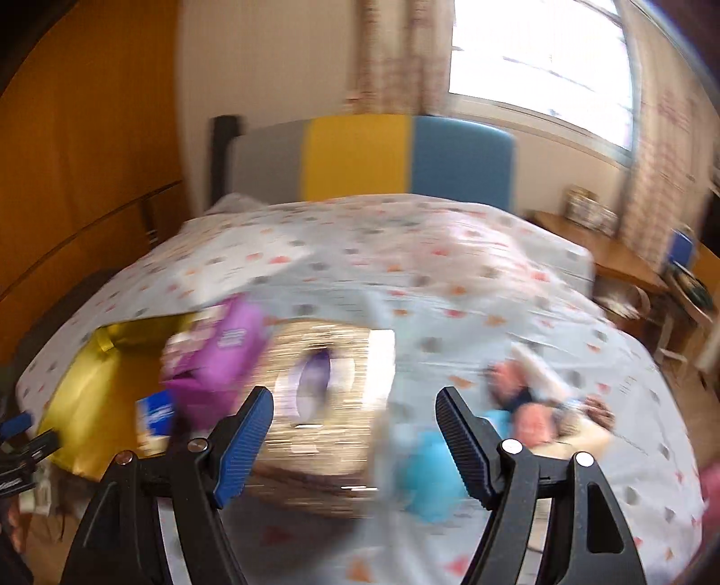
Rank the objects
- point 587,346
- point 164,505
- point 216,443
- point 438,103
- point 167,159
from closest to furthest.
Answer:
point 216,443, point 164,505, point 587,346, point 438,103, point 167,159

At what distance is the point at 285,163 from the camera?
0.921 metres

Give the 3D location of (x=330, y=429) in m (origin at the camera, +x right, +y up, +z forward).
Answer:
(-0.016, -0.081, 0.182)

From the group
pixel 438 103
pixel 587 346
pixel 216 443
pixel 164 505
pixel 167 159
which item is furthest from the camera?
pixel 167 159

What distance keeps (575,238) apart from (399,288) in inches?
32.29

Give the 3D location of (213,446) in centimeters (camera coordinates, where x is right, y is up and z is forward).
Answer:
(-4.3, -4.1, 7.1)

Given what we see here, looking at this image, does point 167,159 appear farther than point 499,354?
Yes

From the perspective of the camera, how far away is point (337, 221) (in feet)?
2.686

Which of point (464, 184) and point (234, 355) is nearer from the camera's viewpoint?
point (234, 355)

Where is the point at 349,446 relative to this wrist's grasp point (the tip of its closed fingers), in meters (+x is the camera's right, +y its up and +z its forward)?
(-0.003, -0.053, 0.044)

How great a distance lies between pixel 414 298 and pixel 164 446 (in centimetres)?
44.2

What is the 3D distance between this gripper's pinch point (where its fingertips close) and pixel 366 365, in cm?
10.3

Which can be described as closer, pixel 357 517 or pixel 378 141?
pixel 357 517

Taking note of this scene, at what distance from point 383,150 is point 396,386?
81.9cm

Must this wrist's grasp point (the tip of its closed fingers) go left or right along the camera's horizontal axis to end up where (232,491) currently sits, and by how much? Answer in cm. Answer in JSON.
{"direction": "left", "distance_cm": 3.7}

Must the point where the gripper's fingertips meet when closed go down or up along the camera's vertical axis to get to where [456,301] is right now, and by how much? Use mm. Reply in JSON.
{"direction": "up", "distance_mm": 59}

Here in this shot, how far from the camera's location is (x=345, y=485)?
0.505 feet

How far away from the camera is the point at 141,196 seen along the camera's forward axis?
0.982m

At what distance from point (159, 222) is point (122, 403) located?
1.250 m

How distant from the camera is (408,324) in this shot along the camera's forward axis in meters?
0.420

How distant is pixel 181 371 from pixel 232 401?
0.048 meters

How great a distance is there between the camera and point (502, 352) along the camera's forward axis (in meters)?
0.370

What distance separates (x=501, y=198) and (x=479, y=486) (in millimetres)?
976

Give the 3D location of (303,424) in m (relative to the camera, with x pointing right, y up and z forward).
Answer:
(-0.036, -0.079, 0.185)

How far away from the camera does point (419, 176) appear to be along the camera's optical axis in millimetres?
828

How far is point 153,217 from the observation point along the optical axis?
1.087m

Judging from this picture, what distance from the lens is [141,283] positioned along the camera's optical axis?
0.545 meters
